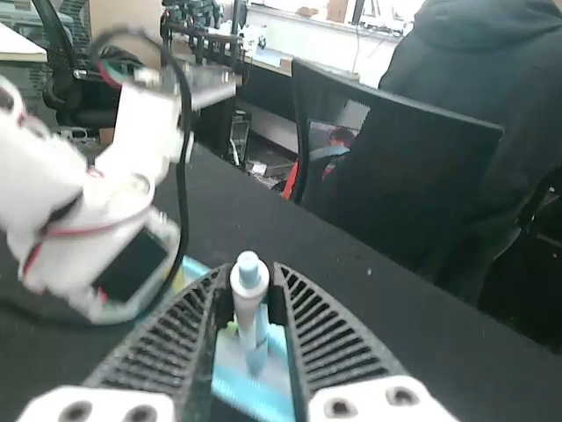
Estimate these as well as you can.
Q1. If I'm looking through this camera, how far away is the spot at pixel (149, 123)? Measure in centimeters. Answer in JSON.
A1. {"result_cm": 16.2}

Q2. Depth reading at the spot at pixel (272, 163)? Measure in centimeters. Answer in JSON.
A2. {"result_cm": 266.6}

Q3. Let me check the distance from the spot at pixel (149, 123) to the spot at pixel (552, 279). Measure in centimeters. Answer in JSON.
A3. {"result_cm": 159.5}

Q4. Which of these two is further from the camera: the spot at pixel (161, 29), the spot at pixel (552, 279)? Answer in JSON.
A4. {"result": "spot at pixel (161, 29)"}

